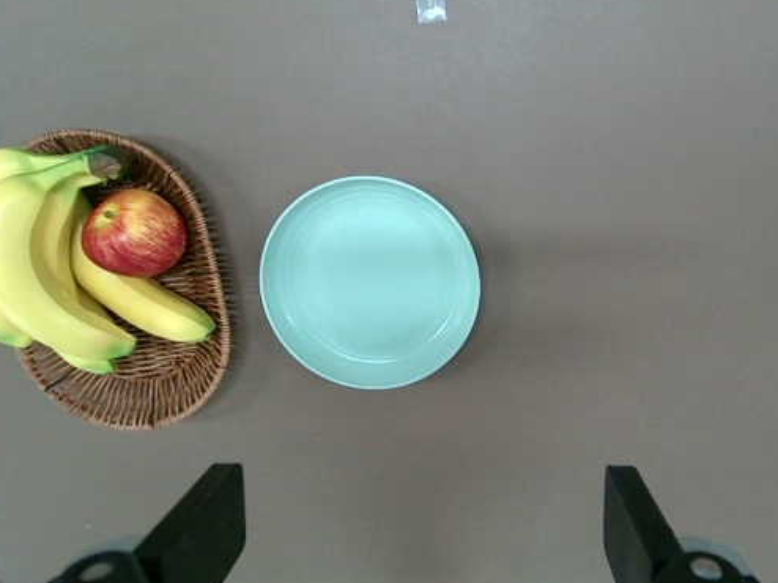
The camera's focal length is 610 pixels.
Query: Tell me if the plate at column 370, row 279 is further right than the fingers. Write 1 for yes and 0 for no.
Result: 0
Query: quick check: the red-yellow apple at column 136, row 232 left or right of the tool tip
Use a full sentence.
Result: Measured against the claw, the red-yellow apple at column 136, row 232 lies left.
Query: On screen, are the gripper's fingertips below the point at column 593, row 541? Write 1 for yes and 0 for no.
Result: 0.
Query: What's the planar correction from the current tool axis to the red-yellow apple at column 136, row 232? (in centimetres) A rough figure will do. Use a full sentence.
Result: In gripper coordinates, pointing the fingers straight at the red-yellow apple at column 136, row 232 calls for a shift of 26 centimetres left and 5 centimetres up.
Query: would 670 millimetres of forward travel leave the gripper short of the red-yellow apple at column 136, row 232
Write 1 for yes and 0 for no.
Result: 0
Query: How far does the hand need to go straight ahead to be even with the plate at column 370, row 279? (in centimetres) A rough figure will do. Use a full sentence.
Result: The gripper's remaining advance to be level with the plate at column 370, row 279 is 40 centimetres.
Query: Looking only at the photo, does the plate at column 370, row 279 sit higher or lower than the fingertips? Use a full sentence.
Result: The plate at column 370, row 279 is higher in the photo.
